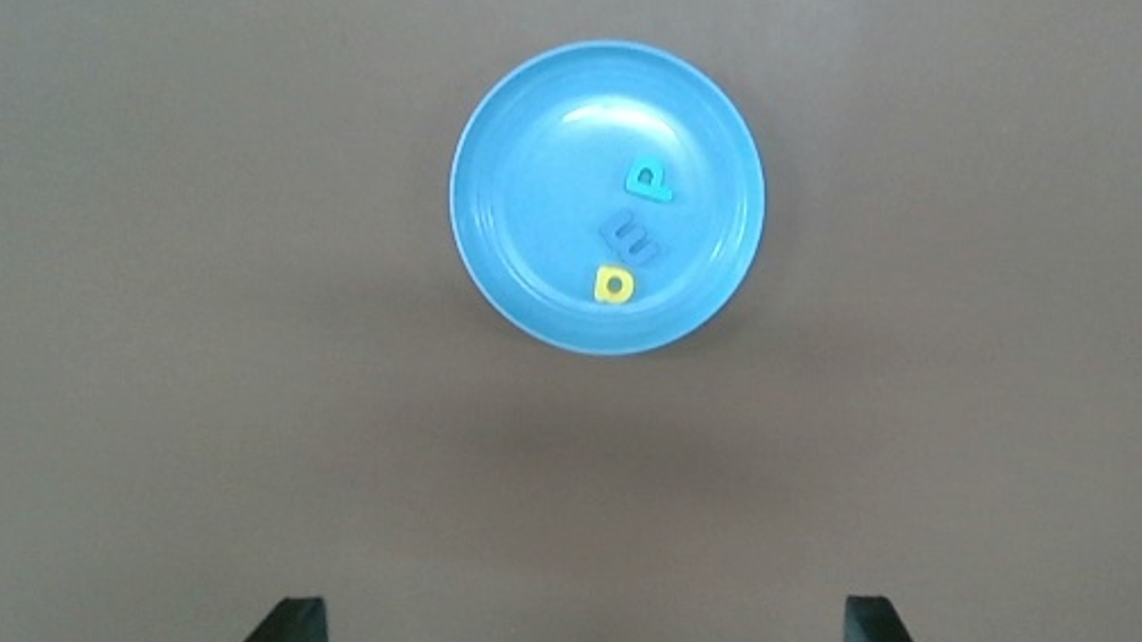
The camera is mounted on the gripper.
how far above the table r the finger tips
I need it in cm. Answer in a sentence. The drop is 42.6 cm.
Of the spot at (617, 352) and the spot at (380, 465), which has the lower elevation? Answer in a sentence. The spot at (380, 465) is lower.
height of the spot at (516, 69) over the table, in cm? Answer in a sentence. Its height is 2.8 cm.
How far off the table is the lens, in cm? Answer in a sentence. The camera is at 57.5 cm.
